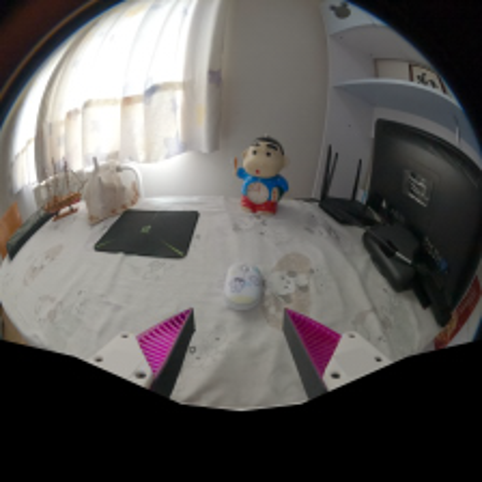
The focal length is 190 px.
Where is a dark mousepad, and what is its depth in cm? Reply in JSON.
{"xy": [140, 233], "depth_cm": 42.6}
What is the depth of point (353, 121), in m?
0.627
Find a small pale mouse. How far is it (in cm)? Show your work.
Position in the image: (244, 285)
Edges: (224, 286), (261, 286)
Apparent size = 261 - 224 = 37 px
Actual size ~ 5.9 cm
Distance from the camera = focal length * actual size / apparent size = 190 * 5.9 / 37 = 30.3 cm
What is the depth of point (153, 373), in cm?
6.3
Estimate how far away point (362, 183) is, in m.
0.815
